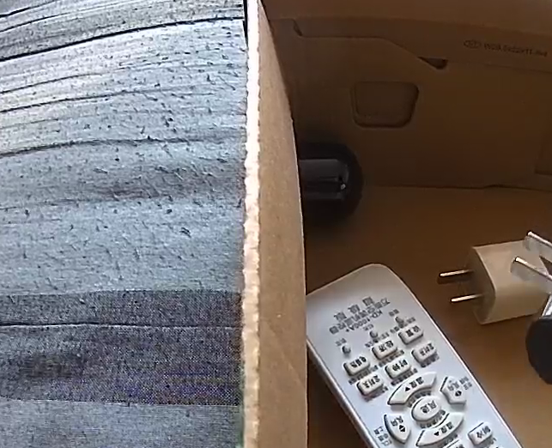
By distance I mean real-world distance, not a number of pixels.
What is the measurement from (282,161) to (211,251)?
101 mm

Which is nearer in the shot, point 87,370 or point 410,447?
point 410,447

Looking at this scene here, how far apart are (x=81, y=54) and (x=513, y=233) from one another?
0.321m

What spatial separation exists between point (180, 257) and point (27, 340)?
79 millimetres

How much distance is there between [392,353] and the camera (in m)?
0.181

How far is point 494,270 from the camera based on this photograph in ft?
0.662

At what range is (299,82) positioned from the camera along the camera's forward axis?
0.229m

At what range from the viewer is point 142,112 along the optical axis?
315mm

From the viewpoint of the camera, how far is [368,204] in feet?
0.852

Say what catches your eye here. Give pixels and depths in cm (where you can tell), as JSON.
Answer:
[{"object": "small cream plug adapter", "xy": [502, 284], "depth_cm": 19.8}, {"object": "long white remote control", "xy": [438, 438], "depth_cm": 16.1}, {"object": "cardboard box", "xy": [275, 275]}]

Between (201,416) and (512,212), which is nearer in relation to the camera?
(201,416)

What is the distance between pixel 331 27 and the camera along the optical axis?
0.691 ft

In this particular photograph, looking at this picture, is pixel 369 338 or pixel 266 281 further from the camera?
pixel 369 338

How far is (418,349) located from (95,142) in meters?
0.217

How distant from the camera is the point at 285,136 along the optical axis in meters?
0.167

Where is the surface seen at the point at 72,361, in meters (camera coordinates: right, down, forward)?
(-0.085, 0.054, 0.204)

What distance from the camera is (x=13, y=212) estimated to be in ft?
0.880

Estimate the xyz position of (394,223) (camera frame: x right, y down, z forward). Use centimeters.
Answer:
(5.7, -0.1, 25.2)
